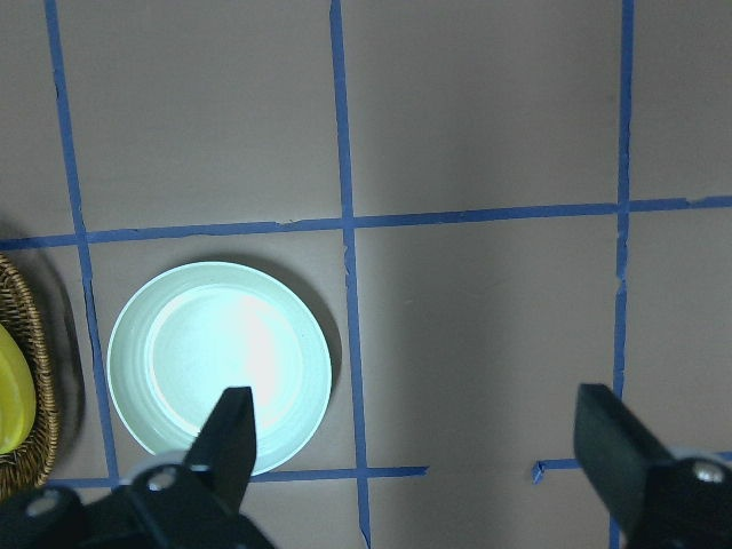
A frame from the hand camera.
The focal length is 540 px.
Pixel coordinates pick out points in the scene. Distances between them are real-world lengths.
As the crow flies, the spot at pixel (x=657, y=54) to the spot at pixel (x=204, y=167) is 0.394 meters.
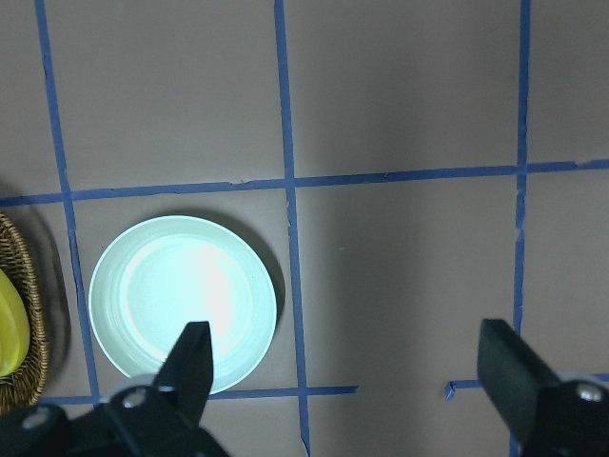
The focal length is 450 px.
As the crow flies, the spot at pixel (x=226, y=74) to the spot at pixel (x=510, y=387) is 0.405 meters.
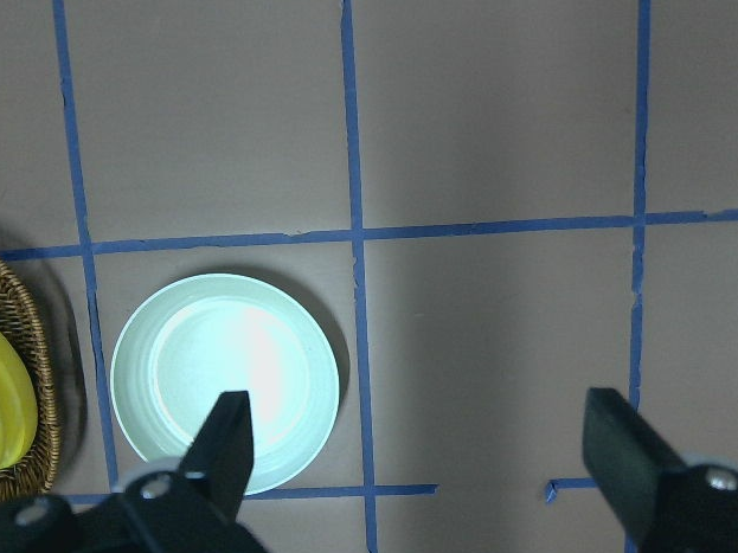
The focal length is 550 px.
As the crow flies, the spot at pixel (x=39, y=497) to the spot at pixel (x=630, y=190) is 0.469 meters.
